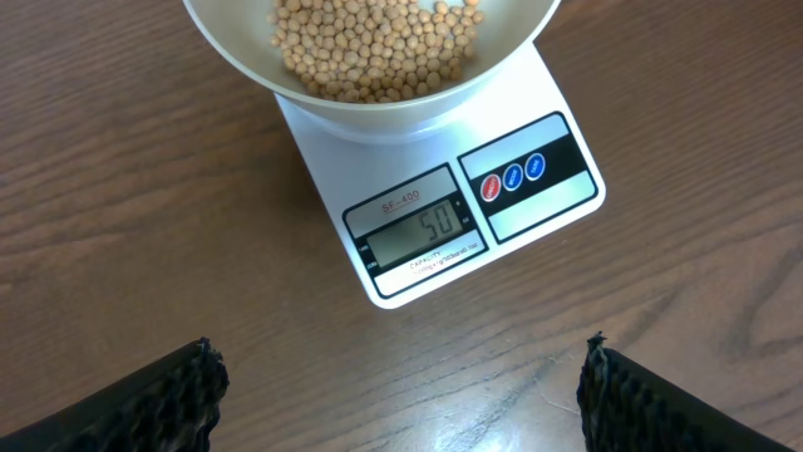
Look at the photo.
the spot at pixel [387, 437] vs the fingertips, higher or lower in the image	lower
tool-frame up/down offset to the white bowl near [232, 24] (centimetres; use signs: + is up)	7
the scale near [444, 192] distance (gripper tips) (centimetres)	15
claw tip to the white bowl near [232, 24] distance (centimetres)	18
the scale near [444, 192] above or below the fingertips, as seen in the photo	above
